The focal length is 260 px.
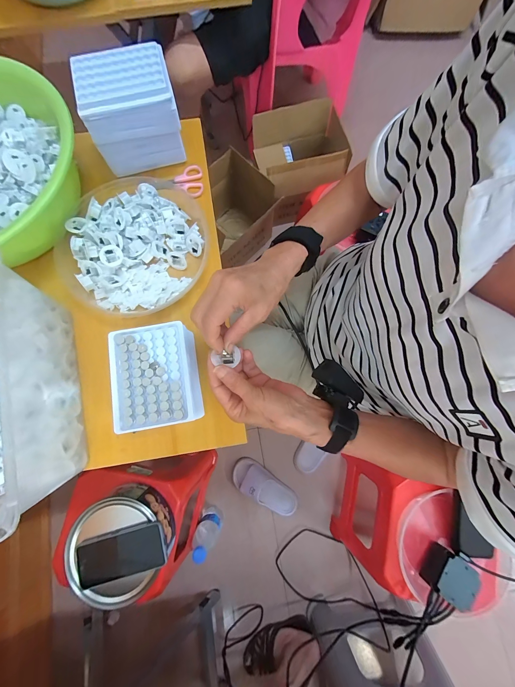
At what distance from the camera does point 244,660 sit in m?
0.761

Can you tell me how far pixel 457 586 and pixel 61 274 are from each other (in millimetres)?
915

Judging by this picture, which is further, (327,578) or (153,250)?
(327,578)

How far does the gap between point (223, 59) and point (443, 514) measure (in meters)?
1.213

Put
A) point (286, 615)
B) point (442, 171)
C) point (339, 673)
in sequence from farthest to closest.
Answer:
point (286, 615), point (339, 673), point (442, 171)

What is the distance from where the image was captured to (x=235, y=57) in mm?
665

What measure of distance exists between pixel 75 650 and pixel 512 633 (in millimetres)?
1245

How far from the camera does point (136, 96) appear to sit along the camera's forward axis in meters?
0.344

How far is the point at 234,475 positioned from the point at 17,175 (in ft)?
2.788

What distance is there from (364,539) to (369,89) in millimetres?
1881

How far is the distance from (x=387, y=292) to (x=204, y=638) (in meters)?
1.184

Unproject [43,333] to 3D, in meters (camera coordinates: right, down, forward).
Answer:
(-0.280, -0.013, 0.335)

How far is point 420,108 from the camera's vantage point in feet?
0.724

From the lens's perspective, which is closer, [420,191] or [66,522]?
[420,191]

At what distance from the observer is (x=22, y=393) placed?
12.51 inches

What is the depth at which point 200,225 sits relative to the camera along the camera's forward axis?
431 mm

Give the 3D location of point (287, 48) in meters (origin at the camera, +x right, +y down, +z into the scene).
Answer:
(0.086, -0.831, 0.722)

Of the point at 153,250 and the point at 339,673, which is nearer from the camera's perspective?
the point at 153,250

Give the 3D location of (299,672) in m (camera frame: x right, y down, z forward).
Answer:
(0.104, 0.813, 0.632)

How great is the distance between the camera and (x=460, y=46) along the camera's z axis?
3.648 feet

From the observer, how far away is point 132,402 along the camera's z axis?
320 millimetres

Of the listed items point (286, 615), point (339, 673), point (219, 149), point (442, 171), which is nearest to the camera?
point (442, 171)

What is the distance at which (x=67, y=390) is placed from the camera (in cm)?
35.2
